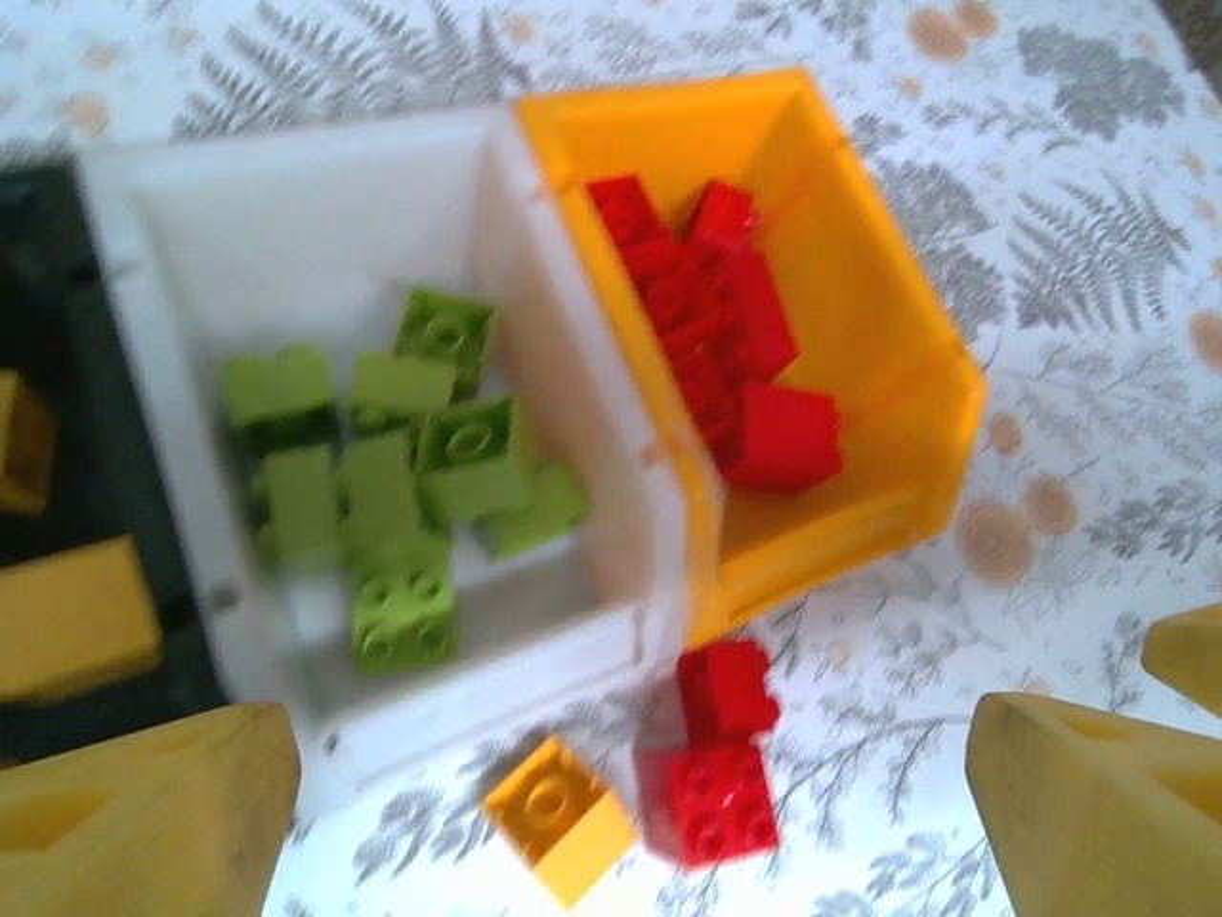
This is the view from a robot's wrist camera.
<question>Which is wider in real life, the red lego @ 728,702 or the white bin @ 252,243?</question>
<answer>the white bin</answer>
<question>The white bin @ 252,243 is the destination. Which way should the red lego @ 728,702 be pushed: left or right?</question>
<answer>left</answer>
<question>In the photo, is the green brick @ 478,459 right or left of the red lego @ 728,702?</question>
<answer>left</answer>
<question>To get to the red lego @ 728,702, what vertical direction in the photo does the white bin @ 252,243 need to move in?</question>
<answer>down</answer>
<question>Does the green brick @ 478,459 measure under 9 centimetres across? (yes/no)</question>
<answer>yes</answer>
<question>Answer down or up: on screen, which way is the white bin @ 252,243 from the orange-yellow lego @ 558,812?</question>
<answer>up</answer>
